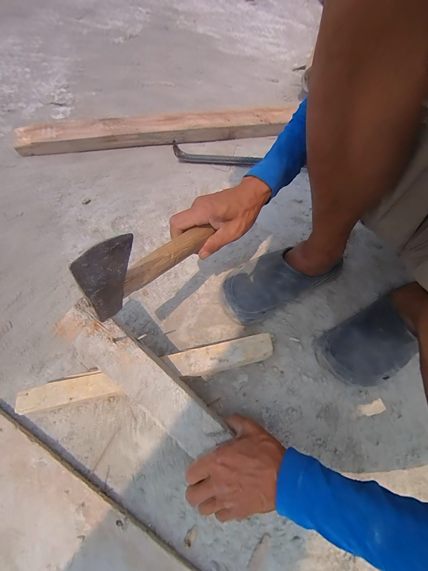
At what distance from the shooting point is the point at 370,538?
21.9 cm

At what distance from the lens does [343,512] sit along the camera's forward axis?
0.775ft

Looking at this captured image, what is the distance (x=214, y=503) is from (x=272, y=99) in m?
0.969

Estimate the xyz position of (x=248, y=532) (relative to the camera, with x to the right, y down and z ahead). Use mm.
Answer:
(49, 346, 342)

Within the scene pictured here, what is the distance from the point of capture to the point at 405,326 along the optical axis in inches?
15.19

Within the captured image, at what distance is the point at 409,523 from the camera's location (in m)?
0.207

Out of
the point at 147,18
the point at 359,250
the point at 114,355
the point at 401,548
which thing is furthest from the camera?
the point at 147,18

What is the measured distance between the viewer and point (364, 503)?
0.231 metres

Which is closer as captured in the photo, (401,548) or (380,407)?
(401,548)

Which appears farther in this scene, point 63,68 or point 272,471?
point 63,68

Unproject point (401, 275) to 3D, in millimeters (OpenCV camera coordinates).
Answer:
(403, -22, 524)

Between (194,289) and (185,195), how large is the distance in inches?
9.74

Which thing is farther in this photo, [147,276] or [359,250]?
[359,250]

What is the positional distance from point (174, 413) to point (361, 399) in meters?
0.320

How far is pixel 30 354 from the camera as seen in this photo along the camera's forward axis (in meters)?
0.423

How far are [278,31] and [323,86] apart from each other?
3.671 feet

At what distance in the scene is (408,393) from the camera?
427 millimetres

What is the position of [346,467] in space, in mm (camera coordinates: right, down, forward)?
(205, 281, 379)

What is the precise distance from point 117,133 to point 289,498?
0.766m

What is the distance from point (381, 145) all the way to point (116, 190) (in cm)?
54.6

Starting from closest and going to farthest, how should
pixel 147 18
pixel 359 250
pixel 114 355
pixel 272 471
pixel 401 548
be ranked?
pixel 401 548, pixel 272 471, pixel 114 355, pixel 359 250, pixel 147 18

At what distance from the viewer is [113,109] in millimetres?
688

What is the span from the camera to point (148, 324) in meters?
0.457
